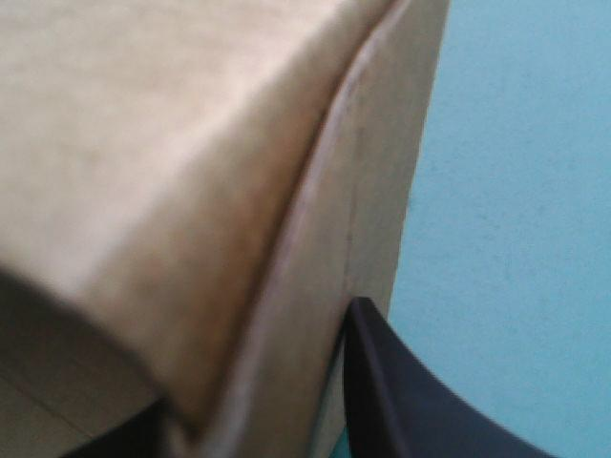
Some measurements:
(1) distance from camera to the spot at x=523, y=314 in millimeters? Format: JSON
Solution: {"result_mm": 215}
(2) Is distance camera to the spot at x=502, y=352 smaller than 160 mm? Format: JSON
Solution: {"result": false}
(3) Estimate the distance from the camera to the spot at x=475, y=52. Measure in millimeters. Format: JSON
Solution: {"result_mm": 297}
(4) When you look at this picture and think about how far things are from the camera, which would you say is nearer, the spot at x=497, y=52 or the spot at x=582, y=248? Format: JSON
Solution: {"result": "spot at x=582, y=248"}
(5) Guess how far the spot at x=506, y=356 is from the lens. Measure in millimeters. Format: JSON
Solution: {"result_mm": 207}
(6) Say the depth of the spot at x=552, y=244. Measure in millimeters. Format: JSON
Solution: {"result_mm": 230}
(7) I'm wondering how far the spot at x=506, y=356 is from the spot at x=523, y=314. Measure in millimeters. Format: JSON
Solution: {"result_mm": 21}
(8) Could you tell me how far apart the spot at x=582, y=248 and the spot at x=552, y=244 really are in millimeters? Format: JSON
Solution: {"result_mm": 13}
